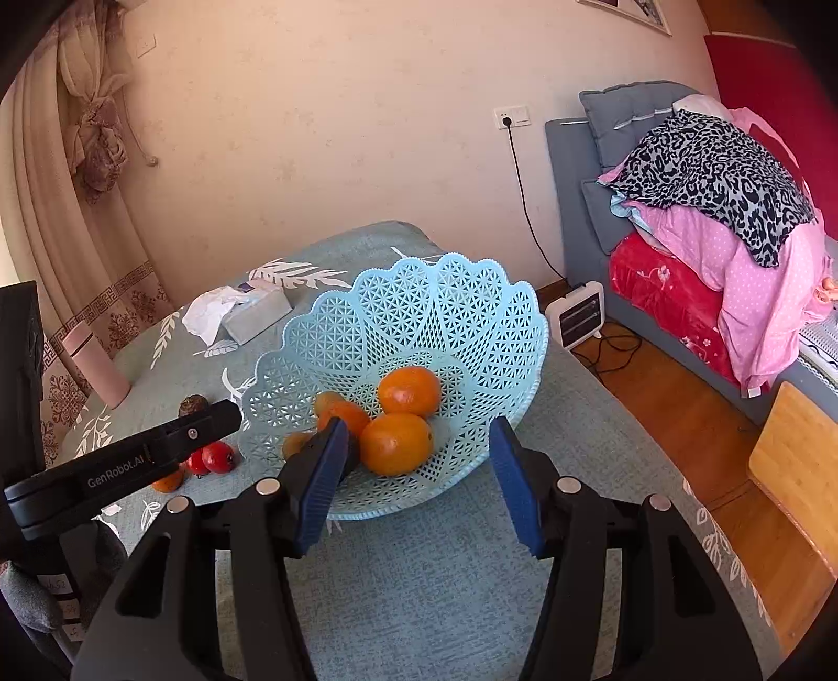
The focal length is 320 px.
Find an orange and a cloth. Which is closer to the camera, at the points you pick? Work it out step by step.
Orange: pixel (397, 443), depth ~ 17.2 cm
Cloth: pixel (432, 592), depth ~ 12.3 cm
Depths: 12.3 < 17.2
Closer: cloth
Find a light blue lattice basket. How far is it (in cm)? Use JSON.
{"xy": [455, 318], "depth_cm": 25.9}
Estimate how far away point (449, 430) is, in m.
0.20
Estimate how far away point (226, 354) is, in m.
0.38
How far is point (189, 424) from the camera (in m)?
0.12
